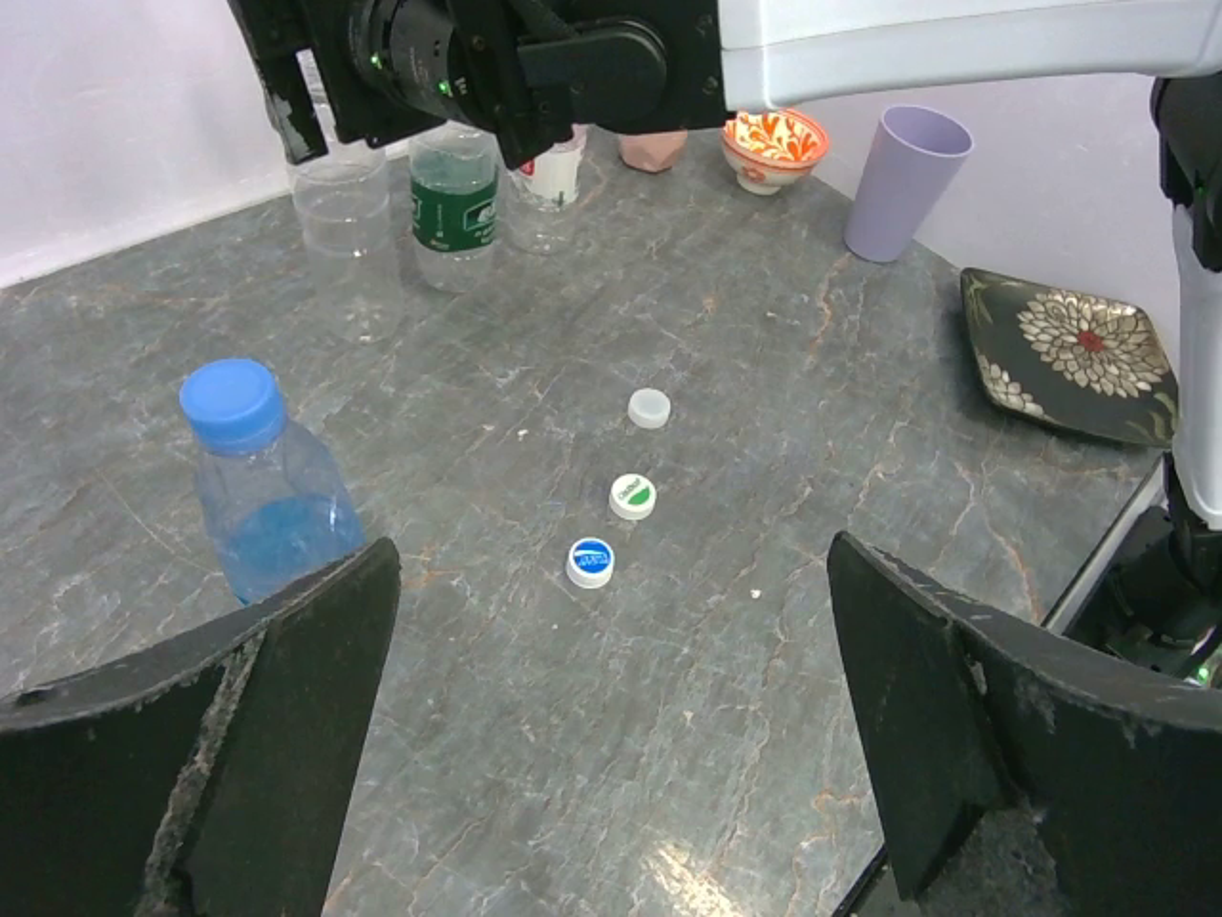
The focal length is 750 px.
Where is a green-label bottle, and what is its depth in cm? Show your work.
Location: (453, 207)
Edge pixels: (413, 208), (495, 208)
Size in pixels = 495 - 413 = 82 px
True size ~ 6.2 cm
Depth = focal length * true size / size in pixels = 750 * 6.2 / 82 = 56.7 cm
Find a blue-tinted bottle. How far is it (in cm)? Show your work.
Location: (272, 516)
Edge pixels: (200, 497), (323, 445)
Size in pixels = sqrt((323 - 200)**2 + (497 - 445)**2) = 134 px
True size ~ 5.2 cm
Depth = focal length * true size / size in pixels = 750 * 5.2 / 134 = 29.1 cm
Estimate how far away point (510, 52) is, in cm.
28.6
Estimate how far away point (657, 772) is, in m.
0.421
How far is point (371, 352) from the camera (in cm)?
58.1
